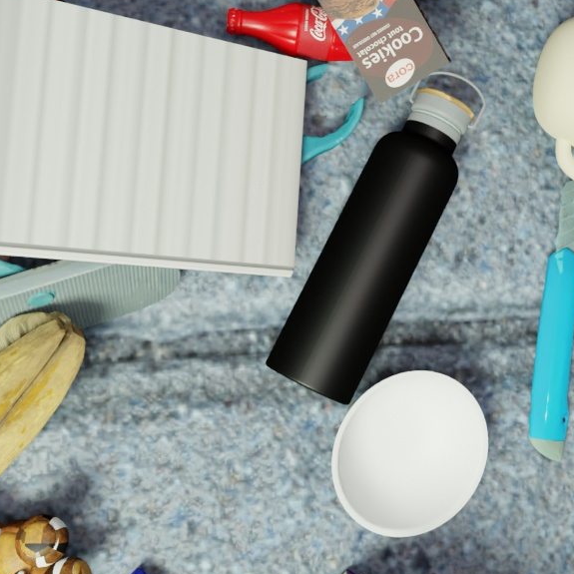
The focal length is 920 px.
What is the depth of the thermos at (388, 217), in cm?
60.8
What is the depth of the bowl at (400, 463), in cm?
61.2
